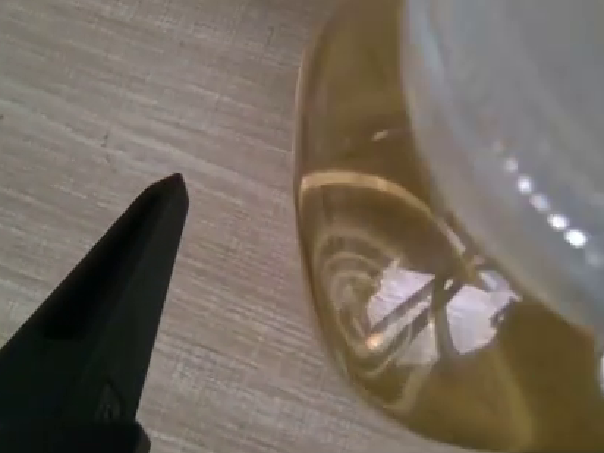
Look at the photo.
Query: Find the depth of the spot at [166, 140]. No need to be exact.
Result: Maybe 0.19 m.
Query: The spot at [30, 252] — depth? No need to be exact.
Result: Close to 0.19 m.
Query: Let me check the distance from the spot at [233, 291] to the spot at [141, 15]. No need to be exact.
Result: Just about 0.12 m.
Query: Which is closer: the spot at [181, 447], the spot at [141, 15]?
Result: The spot at [181, 447] is the nearer one.
